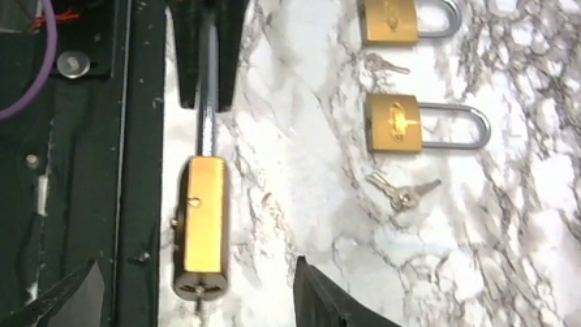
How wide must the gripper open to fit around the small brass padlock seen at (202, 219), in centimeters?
1.1 cm
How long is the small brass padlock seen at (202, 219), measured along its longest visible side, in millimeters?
It's 32 mm long.
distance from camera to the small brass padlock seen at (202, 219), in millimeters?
Depth: 107 mm.
